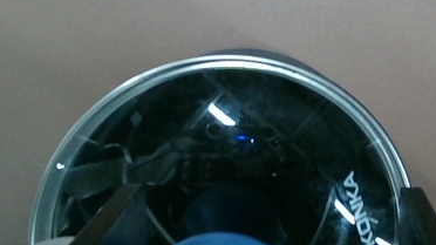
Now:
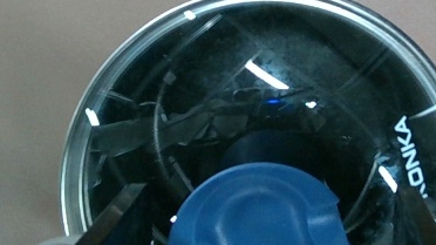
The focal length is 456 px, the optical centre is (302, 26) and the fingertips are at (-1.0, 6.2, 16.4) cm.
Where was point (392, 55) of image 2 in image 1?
[339, 114]
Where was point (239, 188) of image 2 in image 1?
out of view
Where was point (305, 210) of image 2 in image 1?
out of view
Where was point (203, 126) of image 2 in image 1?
[170, 166]
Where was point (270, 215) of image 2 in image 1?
out of view
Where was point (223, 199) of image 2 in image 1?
out of view
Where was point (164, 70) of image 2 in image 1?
[131, 111]
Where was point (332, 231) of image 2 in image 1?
out of view
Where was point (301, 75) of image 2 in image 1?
[258, 118]
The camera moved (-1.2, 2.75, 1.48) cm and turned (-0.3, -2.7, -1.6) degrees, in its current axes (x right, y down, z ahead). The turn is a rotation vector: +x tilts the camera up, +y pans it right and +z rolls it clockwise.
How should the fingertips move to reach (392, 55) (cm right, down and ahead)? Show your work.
Match in image 1: (339, 114)
Lens distortion: small
Without the rotation = (339, 114) rotated by (0.3, 2.7, 1.6) degrees = (358, 113)
Disparity in y = 113 - 55 = 58 px
Pixels from centre = 113 - 26 = 87 px
Depth = (focal length * move down - pixels from centre * move ahead) / disparity = (456 * 2.75 - 87 * 1.48) / 58 = (1254 - 128.76) / 58 = 1125.24 / 58 = 19.4 cm
Right of the camera = (x - centre x) * depth / focal length = (392 - 302) * 19.4 / 456 = 3.8 cm
Down from the camera = (y - centre y) * depth / focal length = (55 - 26) * 19.4 / 456 = 1.2 cm
From the fingertips = (right, down, depth) - fingertips = (3.8, 1.2, 19.4) - (-1.0, 6.2, 16.4) = (4.8, -5.0, 3.0) cm
Between the fingers? no
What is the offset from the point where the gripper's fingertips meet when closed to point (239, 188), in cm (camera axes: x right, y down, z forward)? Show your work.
Match in image 1: out of view, so can't triangulate
Estimated depth ~ 14.7 cm
Right of the camera = (x - centre x) * depth / focal length = (239 - 302) * 14.7 / 456 = -2.0 cm
Down from the camera = (y - centre y) * depth / focal length = (188 - 26) * 14.7 / 456 = 5.2 cm
From the fingertips = (right, down, depth) - fingertips = (-2.0, 5.2, 14.7) - (-1.0, 6.2, 16.4) = (-1.0, -1.0, -1.7) cm
Between the fingers? maybe
